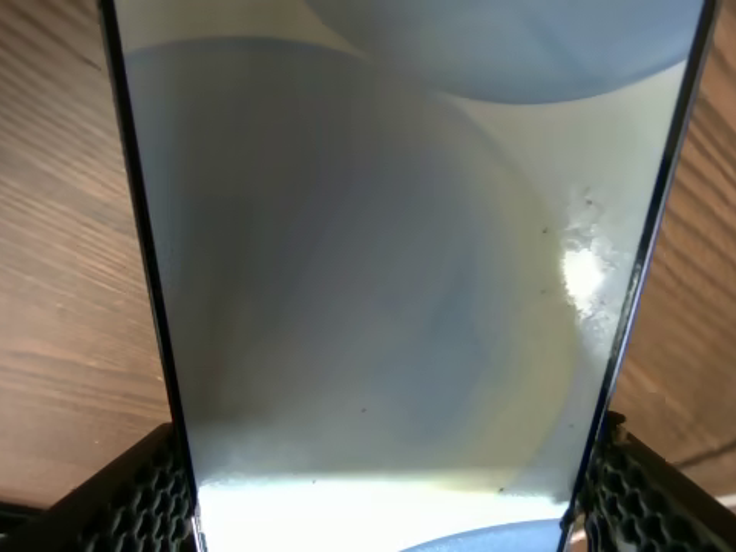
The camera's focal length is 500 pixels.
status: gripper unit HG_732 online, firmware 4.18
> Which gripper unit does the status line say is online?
HG_732
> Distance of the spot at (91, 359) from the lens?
The estimated depth of the spot at (91, 359) from the camera is 23.2 centimetres.
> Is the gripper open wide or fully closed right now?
Open wide
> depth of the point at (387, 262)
The z-distance from the camera to the point at (387, 262) is 7.1 centimetres.
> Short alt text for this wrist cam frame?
Glossy panel between gripper fingers above a wooden surface
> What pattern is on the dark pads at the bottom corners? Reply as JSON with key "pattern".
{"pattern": "honeycomb"}
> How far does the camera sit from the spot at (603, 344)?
From where the picture was taken, the spot at (603, 344) is about 7.6 centimetres away.
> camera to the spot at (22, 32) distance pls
The z-distance from the camera to the spot at (22, 32) is 12.9 centimetres.
